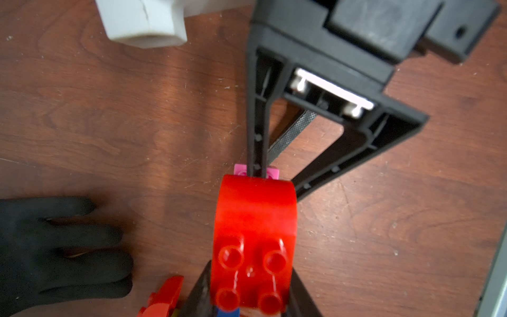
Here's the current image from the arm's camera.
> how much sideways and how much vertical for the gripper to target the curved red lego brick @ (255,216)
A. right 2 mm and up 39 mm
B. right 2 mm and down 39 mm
A
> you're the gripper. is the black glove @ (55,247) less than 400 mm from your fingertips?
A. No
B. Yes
B
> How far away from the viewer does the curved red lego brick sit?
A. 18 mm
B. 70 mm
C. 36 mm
B
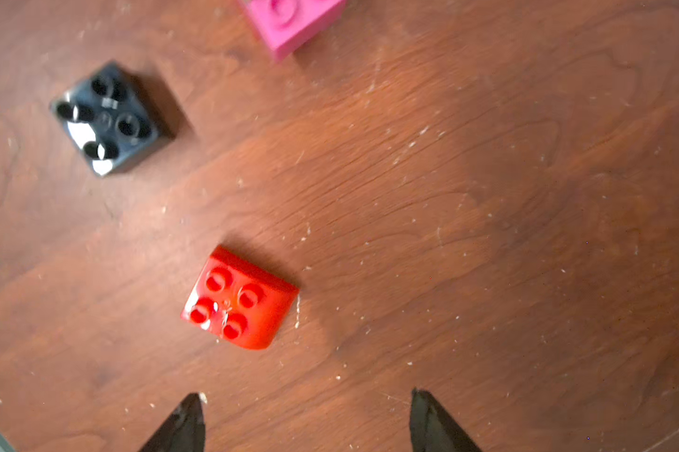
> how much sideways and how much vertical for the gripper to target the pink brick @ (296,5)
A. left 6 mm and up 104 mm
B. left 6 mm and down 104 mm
A
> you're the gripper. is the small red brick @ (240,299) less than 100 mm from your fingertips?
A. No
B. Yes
B
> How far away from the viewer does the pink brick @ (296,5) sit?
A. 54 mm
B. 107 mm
B
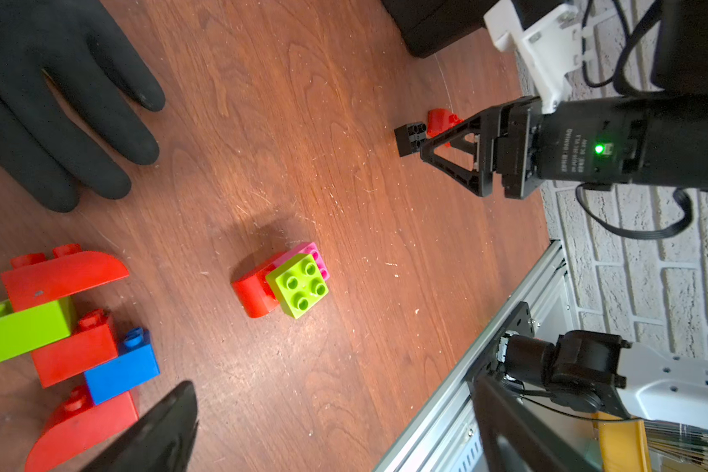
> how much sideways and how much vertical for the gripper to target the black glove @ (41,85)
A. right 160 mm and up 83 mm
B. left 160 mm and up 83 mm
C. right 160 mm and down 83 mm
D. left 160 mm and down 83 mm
B
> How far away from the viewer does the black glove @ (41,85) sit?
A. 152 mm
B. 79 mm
A
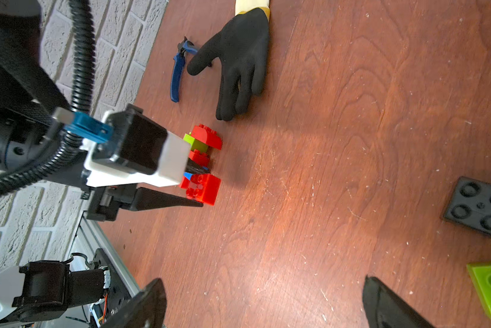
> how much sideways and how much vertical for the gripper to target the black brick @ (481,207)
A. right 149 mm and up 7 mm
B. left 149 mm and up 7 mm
A
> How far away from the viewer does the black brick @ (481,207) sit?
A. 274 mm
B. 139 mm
B
